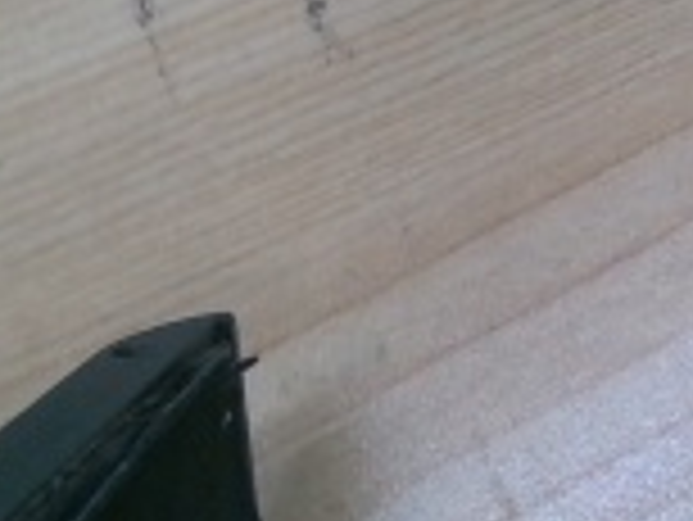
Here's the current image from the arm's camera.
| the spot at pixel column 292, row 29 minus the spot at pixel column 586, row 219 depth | 2.3 centimetres. |
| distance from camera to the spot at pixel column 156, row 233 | 13.0 centimetres. |
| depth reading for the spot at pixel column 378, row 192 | 12.4 centimetres. |
